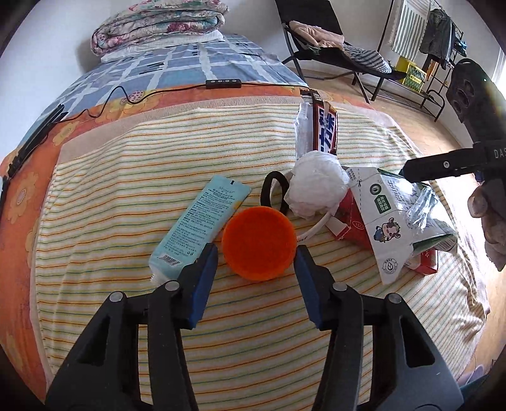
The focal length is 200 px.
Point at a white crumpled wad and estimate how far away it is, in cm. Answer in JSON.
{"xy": [316, 187], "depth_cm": 13.5}
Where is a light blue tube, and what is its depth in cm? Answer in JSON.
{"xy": [202, 223], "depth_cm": 13.5}
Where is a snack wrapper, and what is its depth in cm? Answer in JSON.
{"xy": [325, 129], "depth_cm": 14.6}
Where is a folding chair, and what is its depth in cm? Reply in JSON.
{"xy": [324, 55], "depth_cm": 63.8}
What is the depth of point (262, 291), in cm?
12.3
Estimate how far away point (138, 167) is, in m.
0.163
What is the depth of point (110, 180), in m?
0.150
